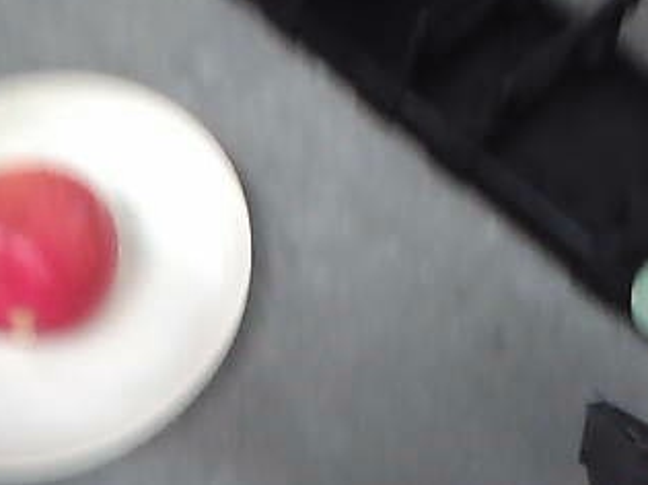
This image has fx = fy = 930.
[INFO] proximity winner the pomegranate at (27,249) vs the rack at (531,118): pomegranate
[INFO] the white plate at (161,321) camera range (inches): 17.3
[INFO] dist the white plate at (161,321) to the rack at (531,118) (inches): 8.6
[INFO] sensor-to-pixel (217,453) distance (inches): 16.3
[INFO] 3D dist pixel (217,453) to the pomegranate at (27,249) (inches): 4.9
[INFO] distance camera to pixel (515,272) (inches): 18.1
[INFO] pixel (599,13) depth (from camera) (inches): 17.8
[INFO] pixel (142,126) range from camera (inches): 18.7
